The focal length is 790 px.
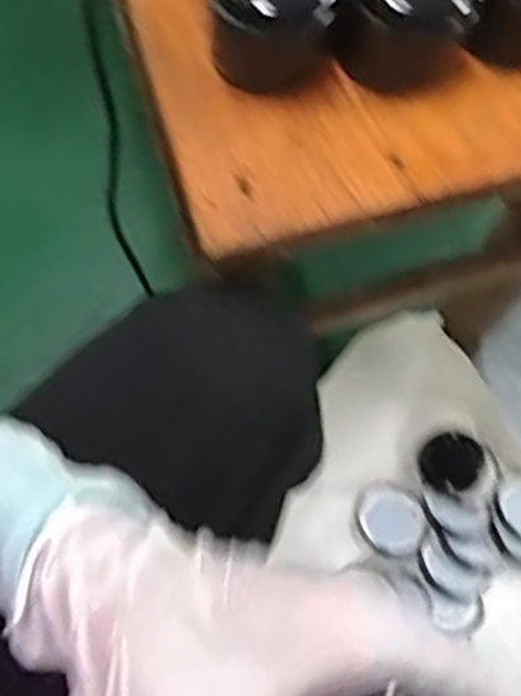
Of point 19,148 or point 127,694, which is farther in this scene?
point 19,148

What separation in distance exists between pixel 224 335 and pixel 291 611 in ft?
0.837

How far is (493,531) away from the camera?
0.777 metres

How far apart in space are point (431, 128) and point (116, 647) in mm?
291

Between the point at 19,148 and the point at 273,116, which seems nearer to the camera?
the point at 273,116

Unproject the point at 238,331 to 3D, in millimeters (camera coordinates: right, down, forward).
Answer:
(-13, -12, 472)

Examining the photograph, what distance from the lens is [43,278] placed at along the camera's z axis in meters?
0.941

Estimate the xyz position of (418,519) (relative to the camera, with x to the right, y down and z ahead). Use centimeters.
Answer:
(14.9, 15.4, 78.1)

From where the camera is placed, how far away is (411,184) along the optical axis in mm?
391

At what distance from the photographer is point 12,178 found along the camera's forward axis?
91.2cm

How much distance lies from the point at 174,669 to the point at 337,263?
0.373m

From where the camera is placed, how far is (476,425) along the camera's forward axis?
808 mm

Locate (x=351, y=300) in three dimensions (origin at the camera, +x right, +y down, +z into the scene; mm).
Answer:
(67, -37, 580)

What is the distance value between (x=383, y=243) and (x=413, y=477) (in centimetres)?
32.2

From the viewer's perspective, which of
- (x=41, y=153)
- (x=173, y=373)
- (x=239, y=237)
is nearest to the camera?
(x=239, y=237)

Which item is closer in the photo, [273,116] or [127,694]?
[127,694]

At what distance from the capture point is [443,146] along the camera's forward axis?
0.399m

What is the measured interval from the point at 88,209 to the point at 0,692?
2.030ft

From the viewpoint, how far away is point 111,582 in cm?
23.7

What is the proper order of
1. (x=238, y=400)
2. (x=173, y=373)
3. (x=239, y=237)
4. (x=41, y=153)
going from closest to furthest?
(x=239, y=237)
(x=173, y=373)
(x=238, y=400)
(x=41, y=153)

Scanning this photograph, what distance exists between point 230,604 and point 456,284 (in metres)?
0.419

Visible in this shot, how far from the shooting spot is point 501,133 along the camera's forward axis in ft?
1.313

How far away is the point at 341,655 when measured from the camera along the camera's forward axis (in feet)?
0.717
